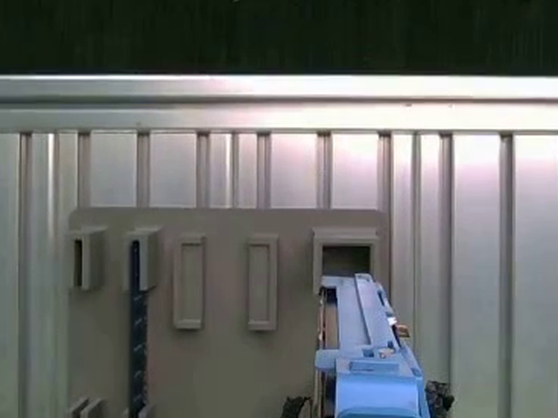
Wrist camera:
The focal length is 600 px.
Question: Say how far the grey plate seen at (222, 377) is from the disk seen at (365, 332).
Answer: around 23.1 centimetres

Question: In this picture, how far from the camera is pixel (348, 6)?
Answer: around 118.3 centimetres

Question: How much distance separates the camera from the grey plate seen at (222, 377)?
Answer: around 39.4 centimetres

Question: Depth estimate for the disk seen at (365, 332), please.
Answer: around 18.3 centimetres

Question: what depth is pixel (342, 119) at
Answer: around 38.9 centimetres

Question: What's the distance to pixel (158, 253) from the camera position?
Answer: around 39.1 centimetres

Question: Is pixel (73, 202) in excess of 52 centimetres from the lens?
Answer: no

